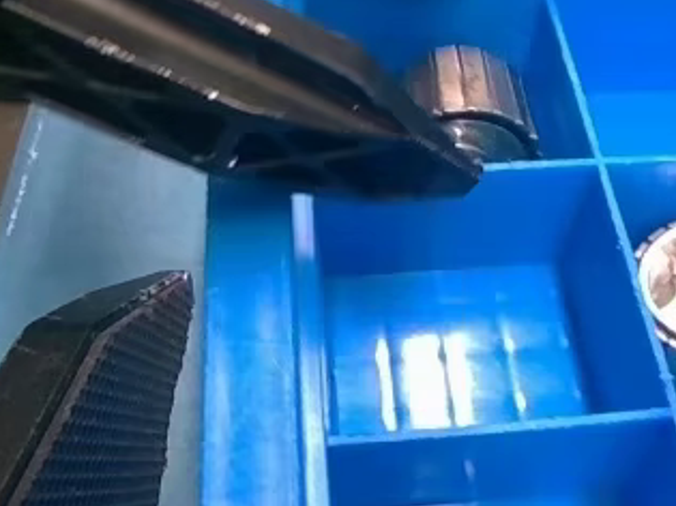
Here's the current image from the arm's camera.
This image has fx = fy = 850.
Input: Which is the closer of the two, the spot at <597, 474> or the spot at <46, 277>?
Output: The spot at <597, 474>.
Input: Which has the larger distance to the camera, the spot at <449, 172> or the spot at <565, 241>?
Output: The spot at <565, 241>.
Input: depth of the spot at <584, 273>
Output: About 7.1 in.
Input: Is the spot at <1, 309> more than 5.1 in from where the picture was taken?
Output: Yes.
Input: I want to know how far the spot at <410, 337> is from the camera.
Output: About 7.4 in.
Input: Measure the straight-line distance from the spot at <584, 273> to the spot at <1, 309>.
Output: About 5.0 in.
